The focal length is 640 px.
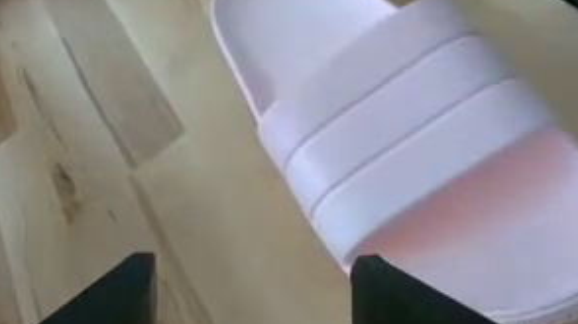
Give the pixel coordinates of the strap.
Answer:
[417,112]

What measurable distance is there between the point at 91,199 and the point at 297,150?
16.0cm

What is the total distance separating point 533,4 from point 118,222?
0.241m

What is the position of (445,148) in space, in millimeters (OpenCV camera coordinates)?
(57, -5, 246)

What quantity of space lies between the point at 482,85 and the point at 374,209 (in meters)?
0.061

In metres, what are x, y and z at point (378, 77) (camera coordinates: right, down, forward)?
(0.034, -0.033, 0.259)

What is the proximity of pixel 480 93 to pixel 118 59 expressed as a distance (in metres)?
0.264

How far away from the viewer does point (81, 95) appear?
0.423 meters

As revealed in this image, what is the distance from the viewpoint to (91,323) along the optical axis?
0.248 feet

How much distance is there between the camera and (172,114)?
1.245ft

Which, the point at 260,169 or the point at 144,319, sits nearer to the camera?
the point at 144,319

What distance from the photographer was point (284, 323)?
28.3 centimetres

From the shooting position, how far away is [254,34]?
352mm

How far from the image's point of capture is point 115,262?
0.336 m

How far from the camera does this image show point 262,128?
27.8cm

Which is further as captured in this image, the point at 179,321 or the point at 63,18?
the point at 63,18

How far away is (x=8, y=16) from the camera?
517 mm

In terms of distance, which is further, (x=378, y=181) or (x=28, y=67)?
(x=28, y=67)
